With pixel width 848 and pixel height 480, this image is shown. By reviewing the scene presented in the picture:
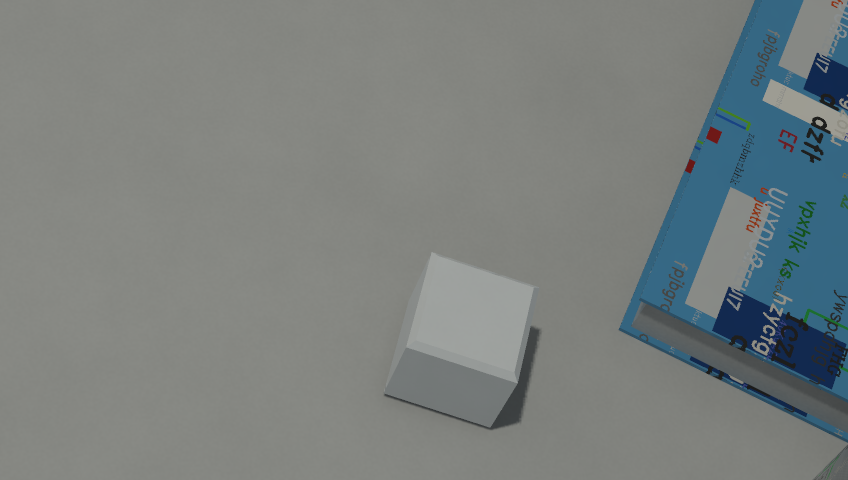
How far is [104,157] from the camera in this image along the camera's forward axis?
0.386 metres

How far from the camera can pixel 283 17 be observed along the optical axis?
41.6 cm

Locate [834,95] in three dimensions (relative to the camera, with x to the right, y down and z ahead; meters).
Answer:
(0.092, -0.032, 0.423)

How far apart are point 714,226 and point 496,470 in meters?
0.072

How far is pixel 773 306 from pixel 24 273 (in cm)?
15.1

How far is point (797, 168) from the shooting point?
1.345ft

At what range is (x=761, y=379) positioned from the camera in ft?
1.282

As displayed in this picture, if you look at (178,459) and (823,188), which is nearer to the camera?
(178,459)

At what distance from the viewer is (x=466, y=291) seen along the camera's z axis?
1.194ft

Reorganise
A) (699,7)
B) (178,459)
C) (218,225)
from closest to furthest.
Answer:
(178,459)
(218,225)
(699,7)

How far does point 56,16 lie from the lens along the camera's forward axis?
402mm

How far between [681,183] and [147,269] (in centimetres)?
12.0

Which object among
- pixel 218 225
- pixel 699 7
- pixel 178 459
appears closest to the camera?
pixel 178 459

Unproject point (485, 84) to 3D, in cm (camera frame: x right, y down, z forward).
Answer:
(1.4, -3.4, 41.9)

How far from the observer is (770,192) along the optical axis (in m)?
0.405

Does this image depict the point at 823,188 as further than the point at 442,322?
Yes

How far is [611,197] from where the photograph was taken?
41.2cm

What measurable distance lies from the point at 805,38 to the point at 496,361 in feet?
0.406

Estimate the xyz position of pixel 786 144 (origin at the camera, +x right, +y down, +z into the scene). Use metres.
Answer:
(0.079, -0.021, 0.413)

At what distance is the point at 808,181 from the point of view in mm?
409

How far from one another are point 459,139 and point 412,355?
0.225ft

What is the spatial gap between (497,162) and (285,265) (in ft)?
0.182
